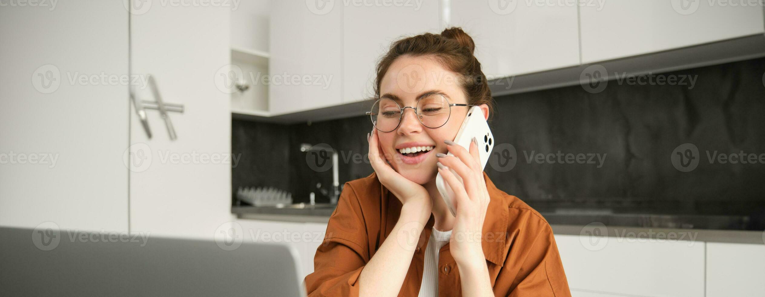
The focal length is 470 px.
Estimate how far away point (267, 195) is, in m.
2.846
